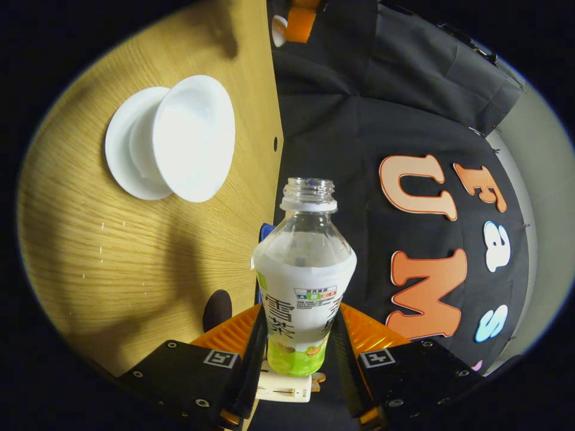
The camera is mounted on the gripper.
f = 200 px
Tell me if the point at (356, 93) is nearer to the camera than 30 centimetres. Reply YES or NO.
NO

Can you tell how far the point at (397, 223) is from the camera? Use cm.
51.5 centimetres

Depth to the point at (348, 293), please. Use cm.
47.3 centimetres

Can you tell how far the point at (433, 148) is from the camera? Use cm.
57.7 centimetres

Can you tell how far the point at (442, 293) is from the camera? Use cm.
39.5 centimetres

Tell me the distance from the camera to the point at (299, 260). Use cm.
8.3 centimetres

